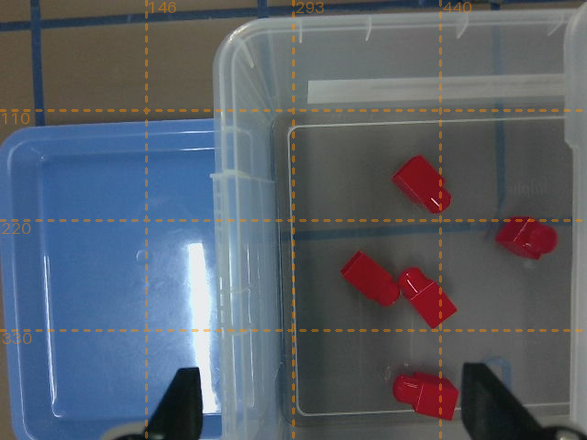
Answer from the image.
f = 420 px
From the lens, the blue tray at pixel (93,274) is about 43.2 centimeters away.
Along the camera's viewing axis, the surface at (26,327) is 42.5 centimeters out.
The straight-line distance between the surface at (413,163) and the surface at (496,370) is 22.2 centimeters.
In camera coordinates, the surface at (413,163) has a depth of 38.6 centimeters.
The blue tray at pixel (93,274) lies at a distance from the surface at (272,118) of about 24.2 centimeters.
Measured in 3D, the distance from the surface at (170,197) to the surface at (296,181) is 12.9 centimeters.
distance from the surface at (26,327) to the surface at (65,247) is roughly 8.9 centimeters
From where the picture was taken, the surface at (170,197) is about 42.7 centimeters away.
